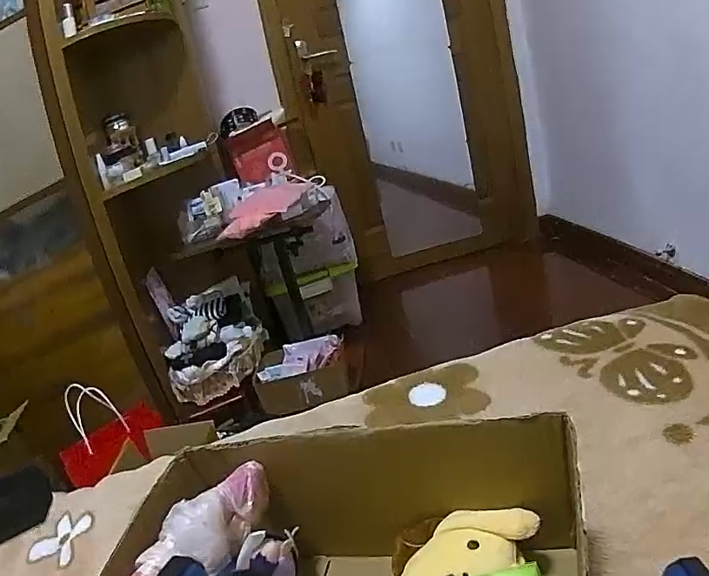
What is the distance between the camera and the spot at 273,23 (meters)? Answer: 1.783 meters
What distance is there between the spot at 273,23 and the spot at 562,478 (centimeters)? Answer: 191.4 centimeters
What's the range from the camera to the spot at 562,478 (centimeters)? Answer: 25.8 centimeters
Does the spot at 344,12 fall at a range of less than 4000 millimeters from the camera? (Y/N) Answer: Y
